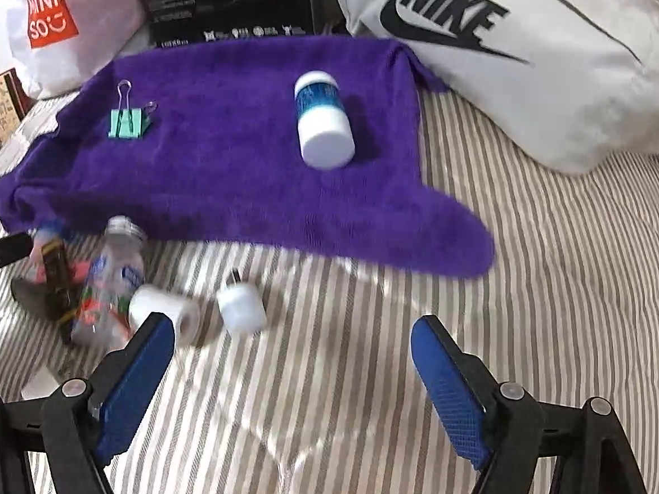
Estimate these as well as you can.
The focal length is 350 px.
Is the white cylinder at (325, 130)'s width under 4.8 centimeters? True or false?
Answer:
True.
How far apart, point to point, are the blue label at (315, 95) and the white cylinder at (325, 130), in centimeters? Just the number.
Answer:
3.6
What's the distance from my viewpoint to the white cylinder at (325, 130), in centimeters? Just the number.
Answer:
21.7
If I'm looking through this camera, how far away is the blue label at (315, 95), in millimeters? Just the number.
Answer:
234
